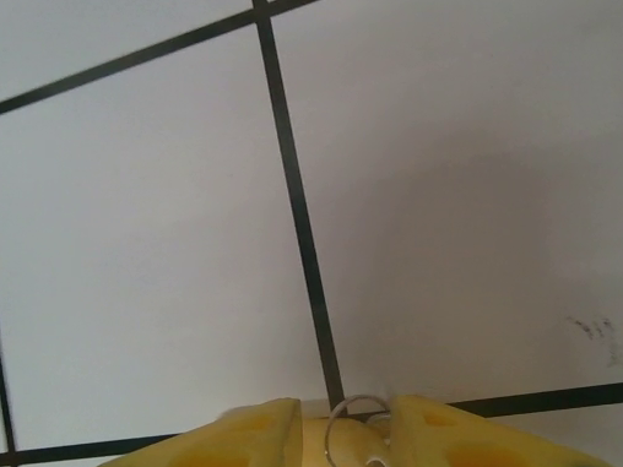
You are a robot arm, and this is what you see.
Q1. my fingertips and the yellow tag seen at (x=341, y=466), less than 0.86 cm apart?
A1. nope

